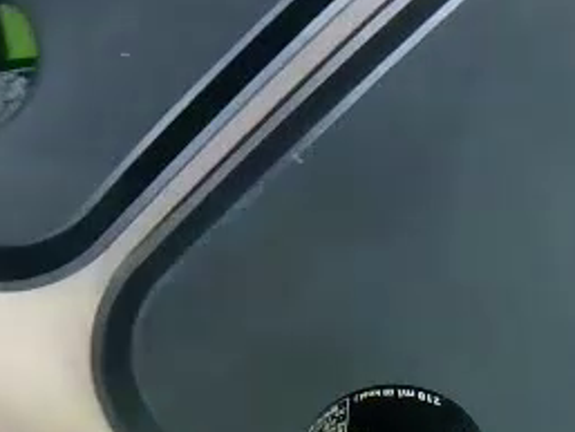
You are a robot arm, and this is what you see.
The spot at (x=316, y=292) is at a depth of 301 millimetres.
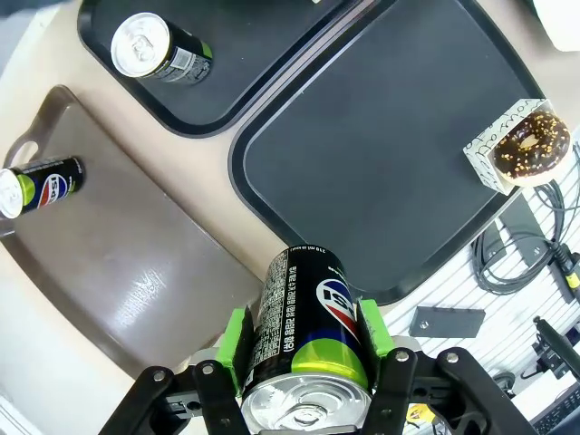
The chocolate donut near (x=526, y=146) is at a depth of 259 millimetres.
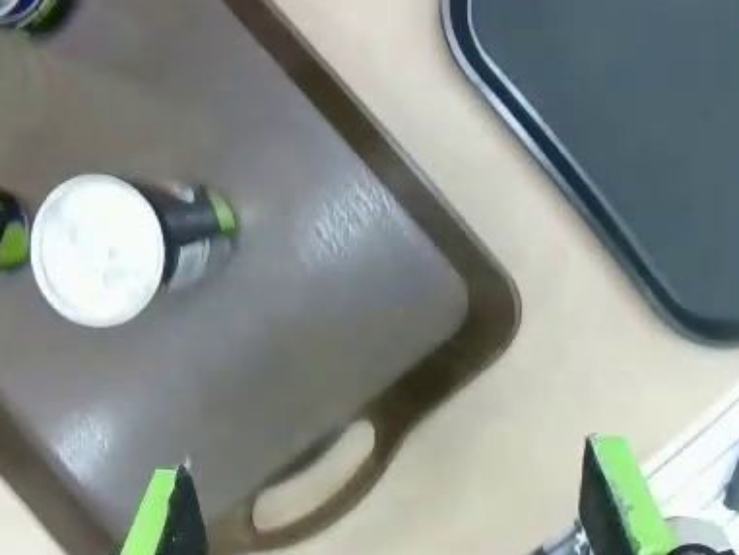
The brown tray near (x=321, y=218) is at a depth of 348 millimetres.
